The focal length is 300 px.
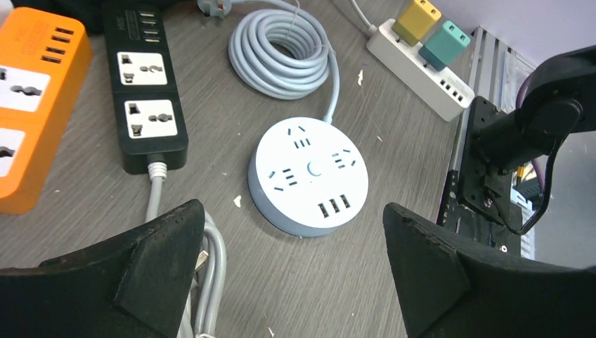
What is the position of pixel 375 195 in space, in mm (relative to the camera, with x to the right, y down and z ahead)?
(81, 25, 317)

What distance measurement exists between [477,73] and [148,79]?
496mm

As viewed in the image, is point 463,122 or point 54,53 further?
point 463,122

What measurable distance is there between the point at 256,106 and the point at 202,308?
196 mm

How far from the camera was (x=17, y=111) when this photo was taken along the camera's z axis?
20.3cm

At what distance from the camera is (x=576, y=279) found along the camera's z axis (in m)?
0.046

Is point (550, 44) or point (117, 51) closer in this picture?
point (117, 51)

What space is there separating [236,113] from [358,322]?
8.68 inches

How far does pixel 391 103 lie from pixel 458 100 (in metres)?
0.088

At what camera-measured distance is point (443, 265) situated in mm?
87

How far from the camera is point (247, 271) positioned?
24.1 cm

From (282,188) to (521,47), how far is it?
0.601m

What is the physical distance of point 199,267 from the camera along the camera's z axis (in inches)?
8.34

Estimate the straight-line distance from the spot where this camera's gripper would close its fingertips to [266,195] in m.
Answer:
0.097

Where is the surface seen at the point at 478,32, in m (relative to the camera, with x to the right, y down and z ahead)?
(0.342, -0.262, 0.567)

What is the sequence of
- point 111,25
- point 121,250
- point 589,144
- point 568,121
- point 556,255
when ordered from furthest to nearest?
point 589,144, point 556,255, point 568,121, point 111,25, point 121,250

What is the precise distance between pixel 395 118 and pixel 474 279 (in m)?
0.330

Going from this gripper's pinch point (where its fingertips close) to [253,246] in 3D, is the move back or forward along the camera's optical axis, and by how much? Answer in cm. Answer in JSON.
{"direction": "forward", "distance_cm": 10.2}

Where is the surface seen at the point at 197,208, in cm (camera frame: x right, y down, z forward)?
(-4.6, 1.7, 13.8)

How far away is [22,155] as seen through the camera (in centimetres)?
19.3

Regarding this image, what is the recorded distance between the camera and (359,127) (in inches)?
13.82

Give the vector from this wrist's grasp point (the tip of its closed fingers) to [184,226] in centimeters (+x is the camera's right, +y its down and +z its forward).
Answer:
(-4.3, 0.5, -2.7)

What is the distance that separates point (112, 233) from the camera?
0.219 meters

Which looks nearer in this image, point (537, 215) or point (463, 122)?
point (537, 215)

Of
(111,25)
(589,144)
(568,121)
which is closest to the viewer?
(111,25)

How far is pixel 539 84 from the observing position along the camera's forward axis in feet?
0.992

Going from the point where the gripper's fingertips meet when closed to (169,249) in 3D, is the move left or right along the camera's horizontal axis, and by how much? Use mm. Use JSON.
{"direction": "left", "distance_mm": 43}
